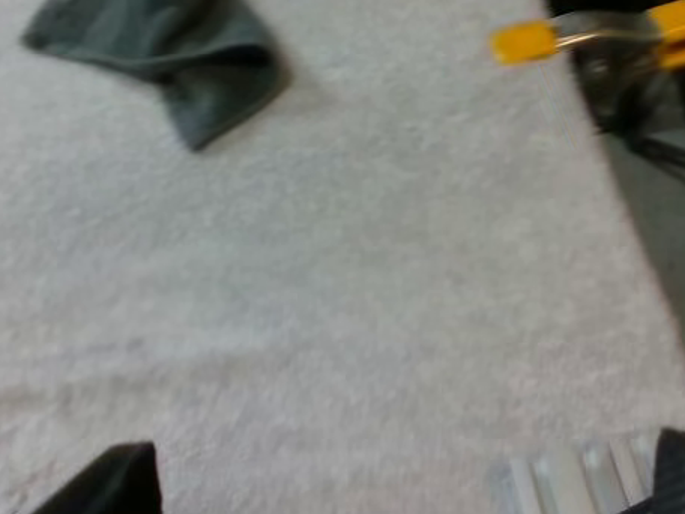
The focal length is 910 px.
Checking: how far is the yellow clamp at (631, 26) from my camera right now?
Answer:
Approximately 20.9 inches
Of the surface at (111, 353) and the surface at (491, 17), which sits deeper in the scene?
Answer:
The surface at (491, 17)
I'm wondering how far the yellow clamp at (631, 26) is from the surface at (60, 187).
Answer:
Approximately 13.3 inches
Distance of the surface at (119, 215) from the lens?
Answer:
Approximately 19.1 inches
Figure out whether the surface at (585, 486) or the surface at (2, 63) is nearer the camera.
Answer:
The surface at (585, 486)
